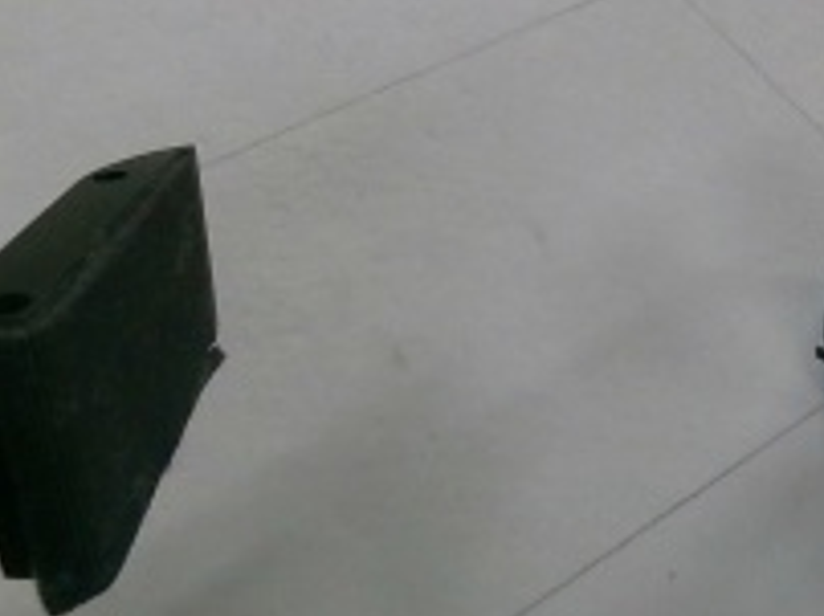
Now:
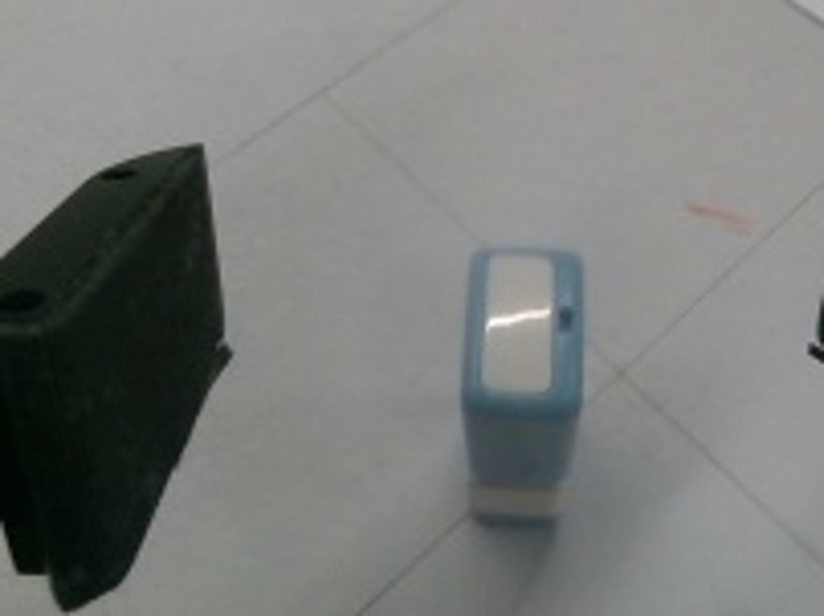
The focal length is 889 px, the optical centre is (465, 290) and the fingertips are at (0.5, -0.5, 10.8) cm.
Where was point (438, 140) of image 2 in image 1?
[783, 37]
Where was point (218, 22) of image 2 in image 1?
out of view
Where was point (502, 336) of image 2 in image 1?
out of view
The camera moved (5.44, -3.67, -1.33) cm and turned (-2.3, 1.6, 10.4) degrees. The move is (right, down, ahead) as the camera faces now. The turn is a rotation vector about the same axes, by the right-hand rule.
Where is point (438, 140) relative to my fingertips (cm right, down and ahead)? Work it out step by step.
Same point in image 1: (783, 37)
Lens distortion: small
With the camera's turn undone = (783, 37) rotated by (2.3, -1.6, -10.4) degrees = (705, -51)
Parallax in x = 705 - 438 = 267 px
Pixels from centre = 705 - 465 = 240 px
Depth = (focal length * move right - pixels from centre * move ahead) / parallax = (889 * 5.44 - 240 * (-1.33)) / 267 = (4836.16 - (-319.2)) / 267 = 5155.36 / 267 = 19.3 cm
Right of the camera = (x - centre x) * depth / focal length = (438 - 465) * 19.3 / 889 = -0.6 cm
Down from the camera = (y - centre y) * depth / focal length = (140 - 290) * 19.3 / 889 = -3.3 cm
From the fingertips = (right, down, depth) - fingertips = (-0.6, -3.3, 19.3) - (0.5, -0.5, 10.8) = (-1.1, -2.8, 8.5) cm
Between the fingers? no
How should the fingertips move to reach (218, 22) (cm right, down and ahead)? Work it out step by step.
Same point in image 1: out of view, so can't triangulate
Estimated depth ~ 20.8 cm
Right of the camera = (x - centre x) * depth / focal length = (218 - 465) * 20.8 / 889 = -5.8 cm
Down from the camera = (y - centre y) * depth / focal length = (22 - 290) * 20.8 / 889 = -6.3 cm
From the fingertips = (right, down, depth) - fingertips = (-5.8, -6.3, 20.8) - (0.5, -0.5, 10.8) = (-6.3, -5.8, 10.0) cm
Between the fingers? no
